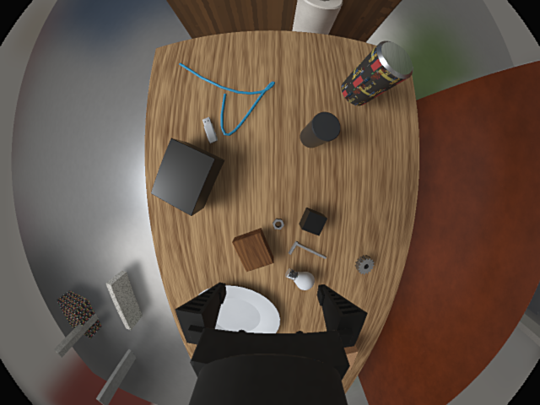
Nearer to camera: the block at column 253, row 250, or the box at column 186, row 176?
the box
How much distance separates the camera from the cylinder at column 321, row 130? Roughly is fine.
approx. 0.20 m
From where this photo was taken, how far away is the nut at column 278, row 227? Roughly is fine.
approx. 0.31 m
